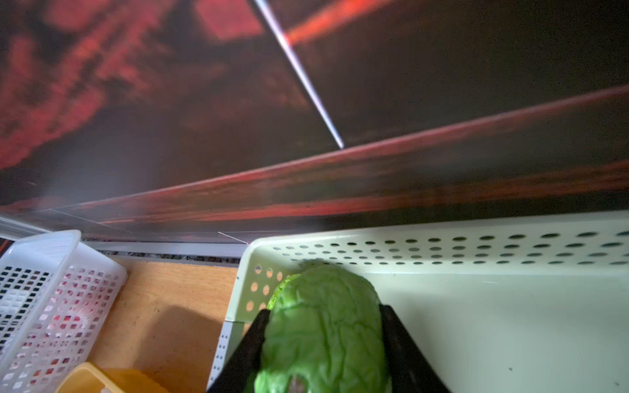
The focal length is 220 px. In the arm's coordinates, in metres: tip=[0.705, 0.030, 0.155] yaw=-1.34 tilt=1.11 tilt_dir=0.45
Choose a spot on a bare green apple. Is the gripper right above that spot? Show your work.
Bare green apple: at (323, 327)
Going straight down, the gripper lands at: (319, 319)
Error right in the image ≈ 0.010 m
Error up in the image ≈ -0.004 m
Image right, in the arm's axes = (cos(yaw), sin(yaw)) = (cos(-1.34), sin(-1.34)) = (0.229, -0.973)
Image up, in the arm's axes = (-sin(yaw), cos(yaw)) = (0.973, 0.229)
Move = error right × image right + error up × image up = 0.010 × (0.229, -0.973) + (-0.004) × (0.973, 0.229) = (-0.002, -0.011) m
New position = tip + move = (0.705, 0.030) + (-0.002, -0.011) = (0.703, 0.019) m
Length of the move = √((-0.002)² + (-0.011)²) = 0.011 m
Lined up (within 0.02 m)? 0.011 < 0.02, so yes
